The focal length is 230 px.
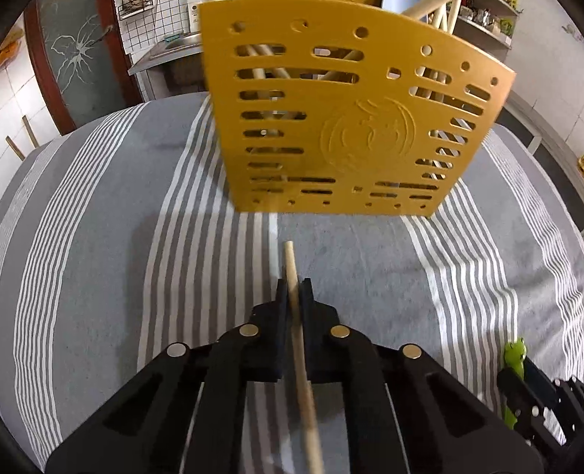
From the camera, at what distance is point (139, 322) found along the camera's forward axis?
0.367 ft

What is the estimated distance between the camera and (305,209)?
156 mm

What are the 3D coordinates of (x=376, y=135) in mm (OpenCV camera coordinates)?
(42, -50, 103)

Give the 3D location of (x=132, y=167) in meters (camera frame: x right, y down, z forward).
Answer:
(-0.150, -0.064, 0.174)

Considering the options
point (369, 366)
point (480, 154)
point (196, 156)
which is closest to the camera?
point (369, 366)

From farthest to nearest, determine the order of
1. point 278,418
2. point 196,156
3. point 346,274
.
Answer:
1. point 196,156
2. point 346,274
3. point 278,418

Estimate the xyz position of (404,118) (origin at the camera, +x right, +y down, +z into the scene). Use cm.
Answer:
(5.4, -5.6, 9.2)

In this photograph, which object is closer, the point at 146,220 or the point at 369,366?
the point at 369,366

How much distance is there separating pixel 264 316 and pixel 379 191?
4.03 inches

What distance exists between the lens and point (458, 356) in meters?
0.104

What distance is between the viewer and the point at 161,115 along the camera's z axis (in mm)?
217

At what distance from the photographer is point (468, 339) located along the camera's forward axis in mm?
108

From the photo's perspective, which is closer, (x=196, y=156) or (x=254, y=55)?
(x=254, y=55)

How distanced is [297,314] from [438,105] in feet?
0.413

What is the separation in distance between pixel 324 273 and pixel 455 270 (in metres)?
0.096

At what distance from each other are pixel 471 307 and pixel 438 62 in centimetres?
14.8

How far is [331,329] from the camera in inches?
3.24

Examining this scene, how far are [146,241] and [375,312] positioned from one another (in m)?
0.155

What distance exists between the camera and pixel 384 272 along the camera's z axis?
0.135 meters

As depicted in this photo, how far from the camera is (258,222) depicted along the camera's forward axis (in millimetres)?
154

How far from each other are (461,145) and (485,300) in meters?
0.110

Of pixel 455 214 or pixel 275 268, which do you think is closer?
pixel 275 268

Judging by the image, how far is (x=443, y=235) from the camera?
15.1cm
